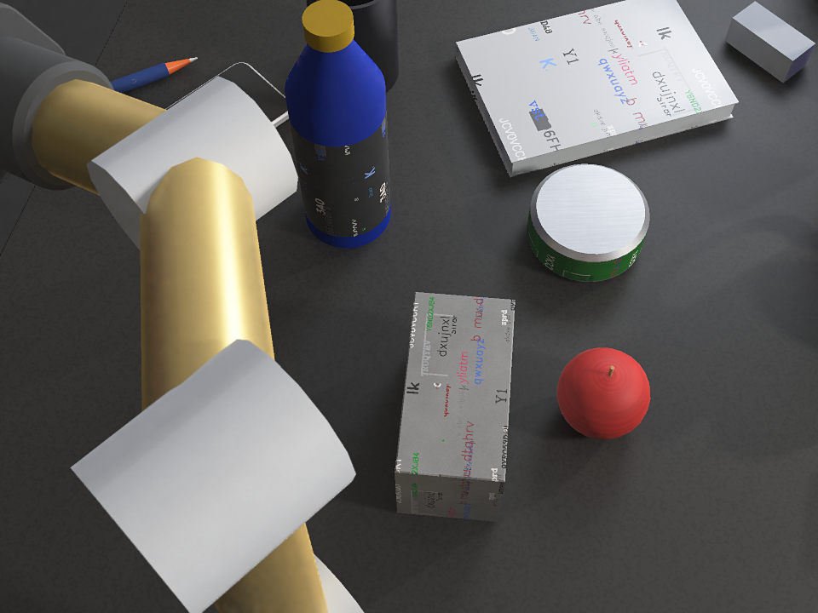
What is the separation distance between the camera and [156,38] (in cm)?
88.2

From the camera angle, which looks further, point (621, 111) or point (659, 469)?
point (621, 111)

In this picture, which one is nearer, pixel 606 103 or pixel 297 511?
pixel 297 511

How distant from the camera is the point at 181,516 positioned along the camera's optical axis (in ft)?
0.902

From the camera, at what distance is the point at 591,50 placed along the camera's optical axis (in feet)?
2.772

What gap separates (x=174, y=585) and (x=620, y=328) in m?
0.514

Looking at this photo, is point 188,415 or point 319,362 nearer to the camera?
point 188,415

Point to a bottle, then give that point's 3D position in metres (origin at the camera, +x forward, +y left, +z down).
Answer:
[339,130], at (0.659, 0.043, -0.110)

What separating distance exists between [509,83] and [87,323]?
14.53 inches

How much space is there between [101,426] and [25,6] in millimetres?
1313

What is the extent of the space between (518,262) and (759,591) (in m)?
0.275

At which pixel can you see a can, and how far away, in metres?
[587, 222], 0.743 metres

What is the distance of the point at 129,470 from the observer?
0.912 ft

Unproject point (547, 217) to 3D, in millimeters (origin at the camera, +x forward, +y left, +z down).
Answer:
(746, -98, -63)

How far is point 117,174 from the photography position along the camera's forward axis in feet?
1.244

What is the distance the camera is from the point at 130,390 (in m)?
0.721

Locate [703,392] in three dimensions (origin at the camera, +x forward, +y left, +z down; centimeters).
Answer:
(71.6, -20.0, 5.9)

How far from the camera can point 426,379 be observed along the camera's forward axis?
0.641m

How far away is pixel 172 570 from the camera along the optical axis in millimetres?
274
